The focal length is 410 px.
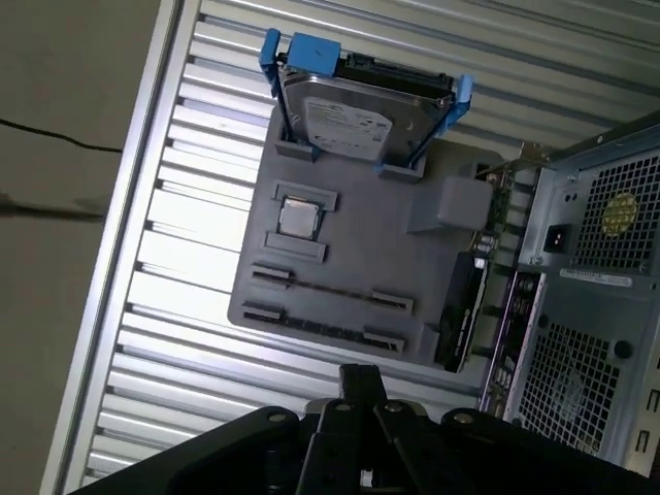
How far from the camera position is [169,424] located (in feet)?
1.238

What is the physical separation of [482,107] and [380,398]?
1.091 feet

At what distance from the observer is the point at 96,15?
1133mm

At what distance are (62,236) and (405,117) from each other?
3.844ft

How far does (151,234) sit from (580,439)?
1.200 ft

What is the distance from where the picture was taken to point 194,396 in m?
0.377

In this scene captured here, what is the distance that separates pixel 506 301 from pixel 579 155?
0.462ft

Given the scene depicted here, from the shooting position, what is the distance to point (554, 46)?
37.7 cm

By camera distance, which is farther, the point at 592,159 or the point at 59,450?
the point at 59,450

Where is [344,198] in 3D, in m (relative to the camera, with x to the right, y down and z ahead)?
(0.013, -0.048, 0.369)

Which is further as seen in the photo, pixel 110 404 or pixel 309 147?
pixel 110 404

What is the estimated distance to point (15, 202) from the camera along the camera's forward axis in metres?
1.124

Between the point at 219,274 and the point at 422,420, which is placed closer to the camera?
the point at 422,420

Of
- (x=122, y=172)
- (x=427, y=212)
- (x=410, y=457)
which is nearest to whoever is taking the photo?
(x=410, y=457)

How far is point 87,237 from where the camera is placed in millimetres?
1112

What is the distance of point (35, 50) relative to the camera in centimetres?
113.5

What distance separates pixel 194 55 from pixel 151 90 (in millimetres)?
51

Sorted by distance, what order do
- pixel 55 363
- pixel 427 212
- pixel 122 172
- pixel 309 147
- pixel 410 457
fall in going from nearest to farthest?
pixel 410 457
pixel 427 212
pixel 309 147
pixel 122 172
pixel 55 363

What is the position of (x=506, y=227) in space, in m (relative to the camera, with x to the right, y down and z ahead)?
(0.165, -0.023, 0.380)

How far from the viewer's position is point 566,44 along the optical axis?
1.236ft

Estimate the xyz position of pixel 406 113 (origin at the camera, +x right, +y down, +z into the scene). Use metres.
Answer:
(0.046, -0.083, 0.244)

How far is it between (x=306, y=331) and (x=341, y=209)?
0.374 feet

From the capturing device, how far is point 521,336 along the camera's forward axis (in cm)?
33.3
